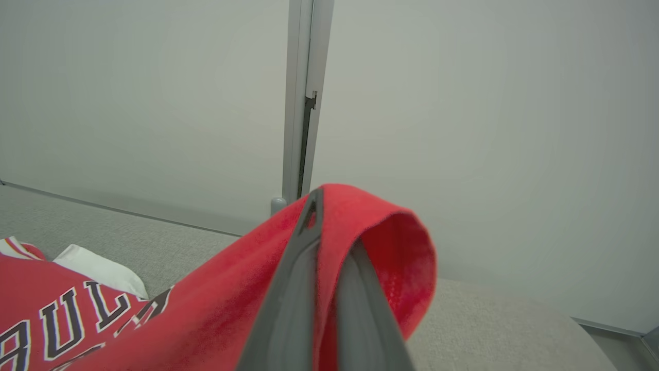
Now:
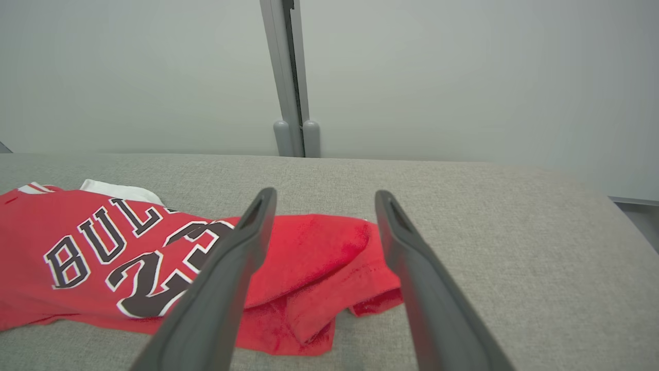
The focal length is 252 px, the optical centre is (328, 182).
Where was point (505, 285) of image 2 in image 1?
out of view
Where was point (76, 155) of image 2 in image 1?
[60, 205]
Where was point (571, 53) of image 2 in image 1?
[554, 186]
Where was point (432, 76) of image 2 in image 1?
[428, 184]
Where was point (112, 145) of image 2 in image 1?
[98, 186]
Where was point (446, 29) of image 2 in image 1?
[445, 149]
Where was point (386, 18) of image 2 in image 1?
[393, 131]
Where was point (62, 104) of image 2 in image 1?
[61, 138]
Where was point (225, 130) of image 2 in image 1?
[220, 196]
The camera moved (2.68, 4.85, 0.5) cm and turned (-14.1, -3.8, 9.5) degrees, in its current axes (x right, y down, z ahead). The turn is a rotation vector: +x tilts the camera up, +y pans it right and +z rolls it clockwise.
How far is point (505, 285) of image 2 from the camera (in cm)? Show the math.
Same point in image 1: out of view, so can't triangulate
Depth ≈ 20.5 cm
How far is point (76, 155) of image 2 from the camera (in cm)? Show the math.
Same point in image 1: (60, 205)
Lens distortion: too large to triangulate
Depth ≈ 37.4 cm
